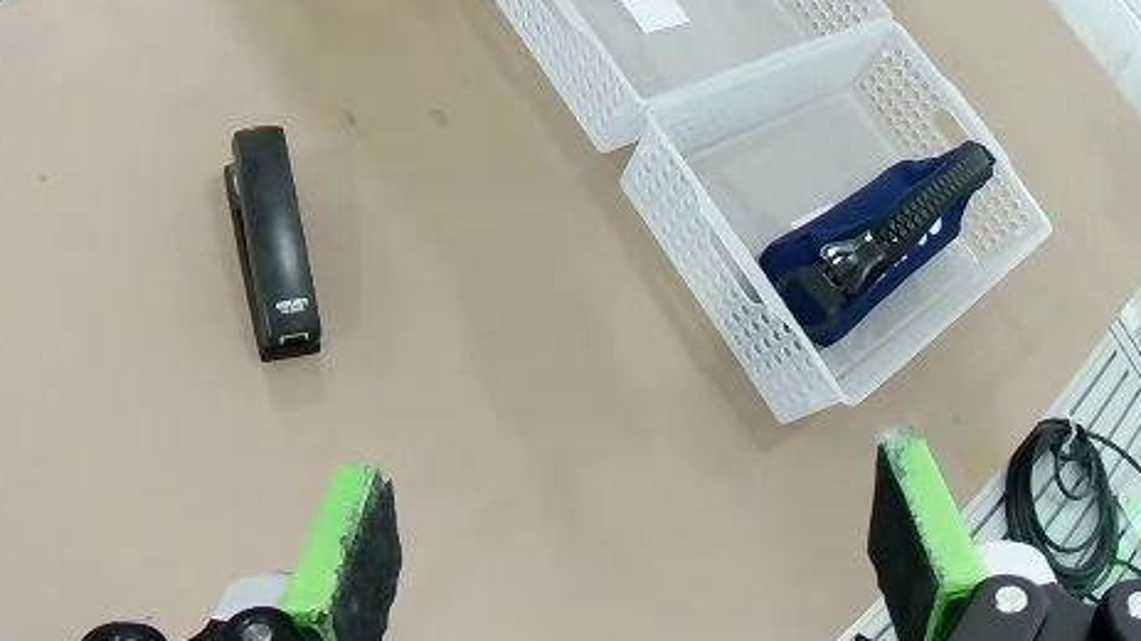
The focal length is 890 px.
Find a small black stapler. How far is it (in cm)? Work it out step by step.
Pixel: (259, 183)
Endpoints: (248, 129), (293, 354)
Apparent size = sqrt((293 - 248)**2 + (354 - 129)**2) = 229 px
Actual size ~ 11.8 cm
Depth = focal length * actual size / apparent size = 890 * 11.8 / 229 = 45.9 cm
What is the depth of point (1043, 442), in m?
0.806
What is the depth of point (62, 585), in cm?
34.0
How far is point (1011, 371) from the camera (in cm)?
65.3
